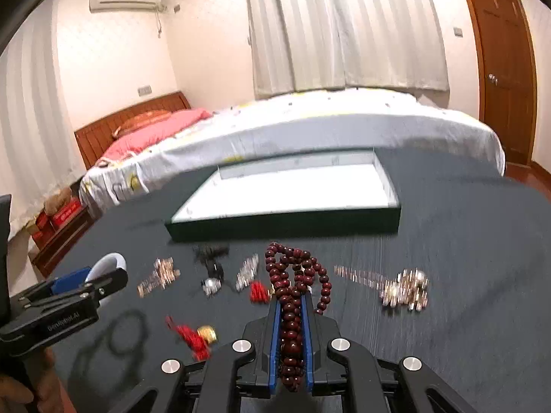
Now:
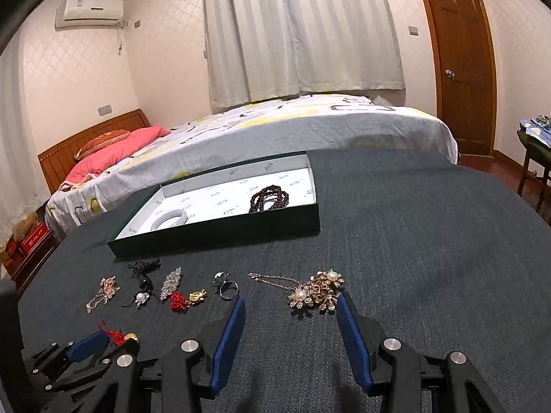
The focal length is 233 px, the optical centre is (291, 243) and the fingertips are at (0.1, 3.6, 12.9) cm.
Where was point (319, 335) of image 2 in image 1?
[408, 332]
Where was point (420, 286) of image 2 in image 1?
[487, 291]
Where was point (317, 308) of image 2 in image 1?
[405, 307]
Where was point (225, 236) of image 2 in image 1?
[300, 227]
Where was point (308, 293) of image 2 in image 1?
[399, 291]
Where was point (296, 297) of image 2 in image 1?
[389, 295]
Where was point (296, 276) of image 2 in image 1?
[382, 274]
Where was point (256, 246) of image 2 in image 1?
[336, 239]
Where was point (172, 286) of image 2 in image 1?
[249, 274]
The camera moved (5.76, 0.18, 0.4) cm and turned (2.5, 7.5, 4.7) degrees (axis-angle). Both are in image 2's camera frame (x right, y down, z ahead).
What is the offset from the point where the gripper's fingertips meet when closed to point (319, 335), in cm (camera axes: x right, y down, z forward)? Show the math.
In image 1: (408, 332)
Lens distortion: too large to triangulate
Depth by eye ≈ 16.3 cm
Right of the camera ≈ 2.1 cm
Down from the camera ≈ 6.9 cm
Offset = (right, down, depth) - fingertips = (2.1, 6.9, 16.3) - (0.1, 3.6, 12.9) = (2.0, 3.3, 3.4) cm
Between the fingers? no
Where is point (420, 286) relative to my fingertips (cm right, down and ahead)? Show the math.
In image 1: (487, 291)
Lens distortion: too large to triangulate
Depth by eye ≈ 17.8 cm
Right of the camera ≈ 11.3 cm
Down from the camera ≈ 3.7 cm
Offset = (right, down, depth) - fingertips = (11.3, 3.7, 17.8) - (0.1, 3.6, 12.9) = (11.2, 0.1, 4.9) cm
Between the fingers? no
